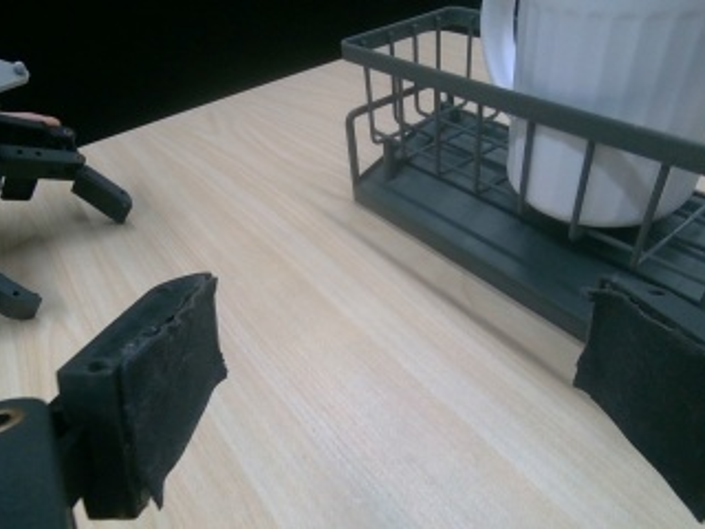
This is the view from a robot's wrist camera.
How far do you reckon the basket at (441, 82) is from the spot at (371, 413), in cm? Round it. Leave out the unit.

15

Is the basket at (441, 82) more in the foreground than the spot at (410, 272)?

yes

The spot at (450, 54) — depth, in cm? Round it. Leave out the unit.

55

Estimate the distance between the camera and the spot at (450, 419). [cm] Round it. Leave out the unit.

20

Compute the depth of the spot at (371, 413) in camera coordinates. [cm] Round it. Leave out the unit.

20

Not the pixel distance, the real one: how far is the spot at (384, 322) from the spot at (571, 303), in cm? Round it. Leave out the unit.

9

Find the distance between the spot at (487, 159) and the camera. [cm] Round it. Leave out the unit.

29

